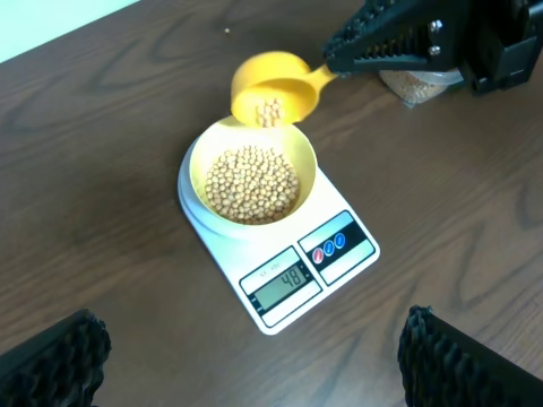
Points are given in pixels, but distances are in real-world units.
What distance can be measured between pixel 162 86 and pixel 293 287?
1.008 feet

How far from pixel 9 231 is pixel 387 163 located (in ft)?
1.441

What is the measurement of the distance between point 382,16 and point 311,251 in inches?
9.26

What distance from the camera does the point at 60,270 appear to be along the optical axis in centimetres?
37.3

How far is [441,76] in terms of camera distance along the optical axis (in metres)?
0.419

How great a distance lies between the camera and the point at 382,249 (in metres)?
0.413

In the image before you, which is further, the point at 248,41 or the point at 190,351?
the point at 248,41

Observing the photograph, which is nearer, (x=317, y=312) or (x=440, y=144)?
(x=317, y=312)

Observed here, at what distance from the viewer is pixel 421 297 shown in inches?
15.57

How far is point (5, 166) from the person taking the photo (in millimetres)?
412

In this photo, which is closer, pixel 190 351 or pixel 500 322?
pixel 190 351

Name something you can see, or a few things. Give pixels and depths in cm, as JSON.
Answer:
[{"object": "scoop", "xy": [272, 92], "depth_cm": 27.4}, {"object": "beans", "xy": [251, 184], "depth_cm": 37.7}, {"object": "bowl", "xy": [195, 170], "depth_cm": 34.8}]

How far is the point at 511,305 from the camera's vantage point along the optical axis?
400 mm

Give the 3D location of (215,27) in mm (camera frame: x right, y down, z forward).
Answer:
(-81, -252, 522)

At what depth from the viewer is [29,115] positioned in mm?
441

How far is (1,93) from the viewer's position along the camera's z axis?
0.450m

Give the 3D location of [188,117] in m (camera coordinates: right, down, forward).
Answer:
(-0.105, -0.109, 0.459)

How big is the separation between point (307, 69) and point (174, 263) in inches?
9.53
